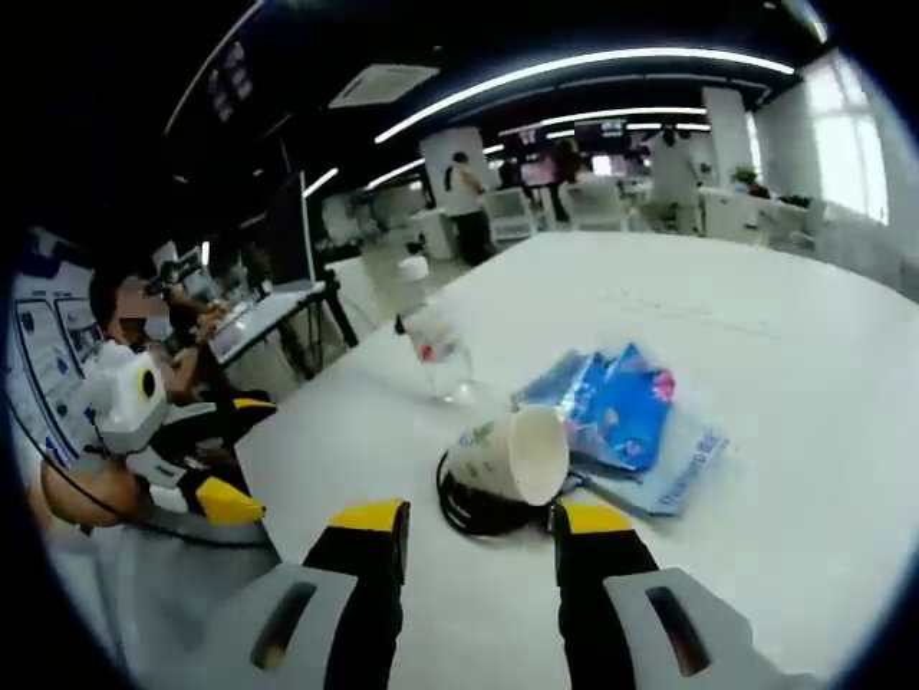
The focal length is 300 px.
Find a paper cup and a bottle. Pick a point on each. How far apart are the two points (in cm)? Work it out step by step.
Paper cup: pixel (511, 459), depth ≈ 19.2 cm
Bottle: pixel (422, 319), depth ≈ 31.8 cm
Offset across the image ≈ 13.4 cm
Depth offset = 31.8 − 19.2 = 12.6 cm
Distance = √(offset across the image² + depth offset²) = √(13.4² + 12.6²) = 18.4 cm
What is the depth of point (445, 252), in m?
3.876
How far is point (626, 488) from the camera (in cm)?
21.0
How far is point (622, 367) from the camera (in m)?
0.288
